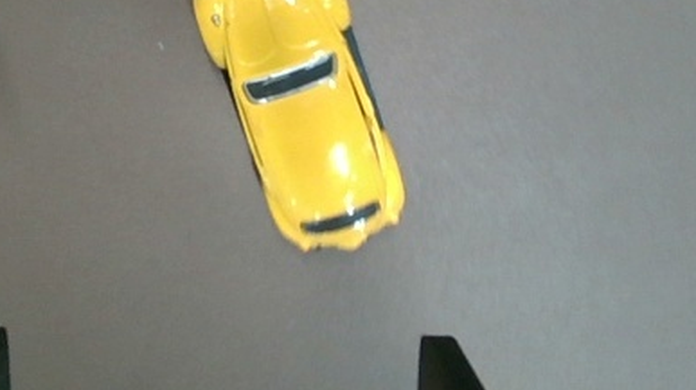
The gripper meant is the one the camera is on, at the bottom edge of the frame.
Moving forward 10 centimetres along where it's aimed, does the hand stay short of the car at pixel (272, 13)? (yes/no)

no

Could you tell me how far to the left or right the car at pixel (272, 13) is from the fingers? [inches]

0.6 inches to the right

